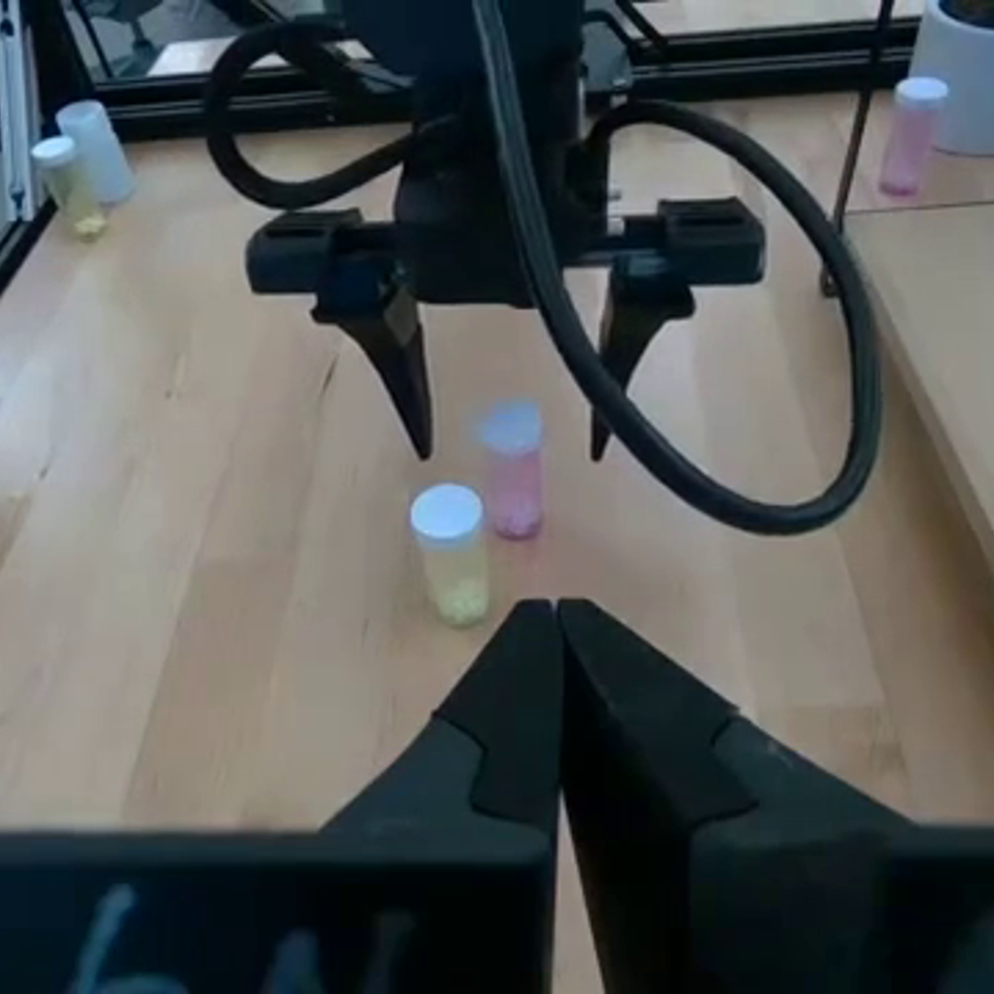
Q: How far to the left or right of where the gripper is pointing is the yellow-green bottle near (x=451, y=548) in centimetres?
A: left 1.6 cm
